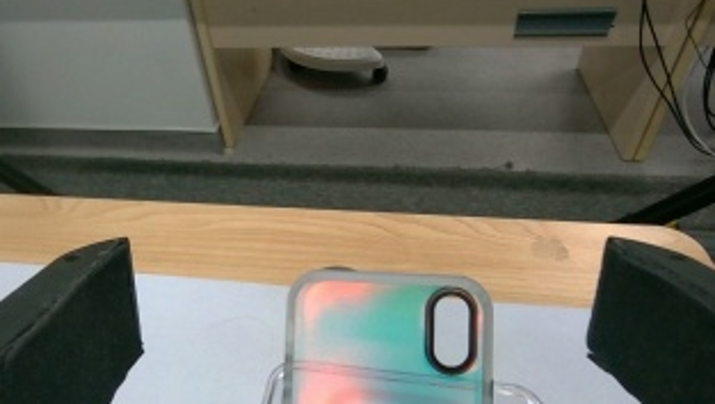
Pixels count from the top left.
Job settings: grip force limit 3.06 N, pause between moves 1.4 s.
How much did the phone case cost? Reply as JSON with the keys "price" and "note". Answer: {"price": null, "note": "The price can't be told from the photo."}
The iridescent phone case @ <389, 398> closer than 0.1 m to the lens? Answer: Nope.
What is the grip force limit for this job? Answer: The grip force limit is 3.06 N.
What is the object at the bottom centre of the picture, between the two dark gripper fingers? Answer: It is a phone case with a colourful pink and teal back.
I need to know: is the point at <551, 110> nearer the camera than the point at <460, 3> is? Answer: Nope.
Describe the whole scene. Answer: A pink and teal phone case is on a table with a light wood surface and a white covering, between two dark gripper fingers. Behind the table is a grey floor with another piece of wooden furniture, and some black cables hang at the right.
